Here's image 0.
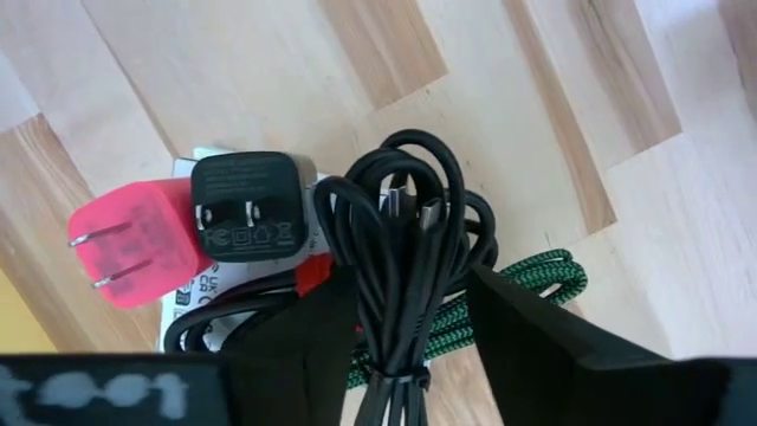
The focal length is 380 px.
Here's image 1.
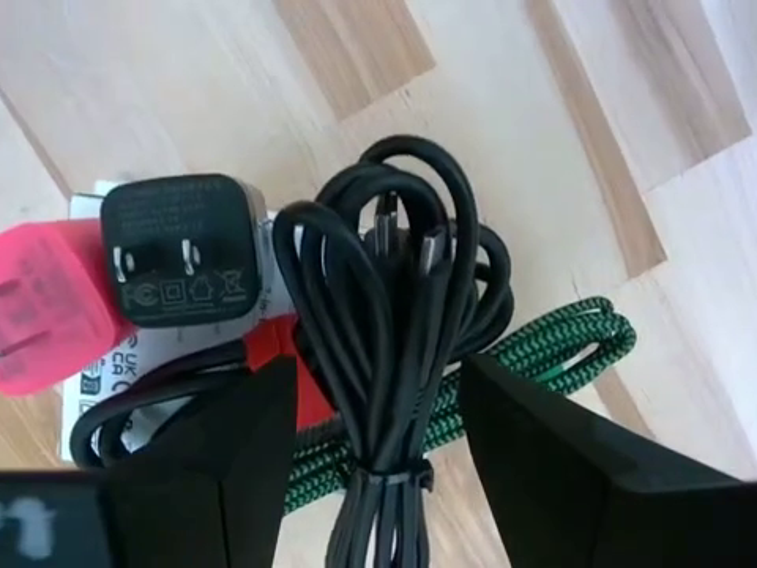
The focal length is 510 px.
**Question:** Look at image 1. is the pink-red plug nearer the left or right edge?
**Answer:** left

